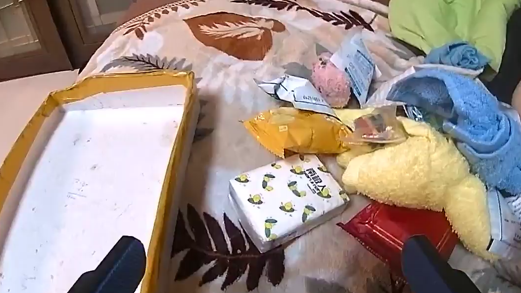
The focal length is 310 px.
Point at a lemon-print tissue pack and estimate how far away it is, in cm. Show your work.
Pixel: (281, 199)
Edge pixels: (271, 163), (305, 232)
Apparent size = √((305 − 271)² + (232 − 163)²) = 77 px
True size ≈ 5.6 cm
Distance from the camera = focal length × true size / apparent size = 310 × 5.6 / 77 = 22.5 cm
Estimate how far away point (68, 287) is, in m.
0.175
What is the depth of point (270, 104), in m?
0.296
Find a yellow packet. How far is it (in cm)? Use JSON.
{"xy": [283, 129], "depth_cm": 22.0}
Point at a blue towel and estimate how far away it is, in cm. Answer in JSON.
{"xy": [490, 136], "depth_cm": 17.2}
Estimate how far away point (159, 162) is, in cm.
25.3
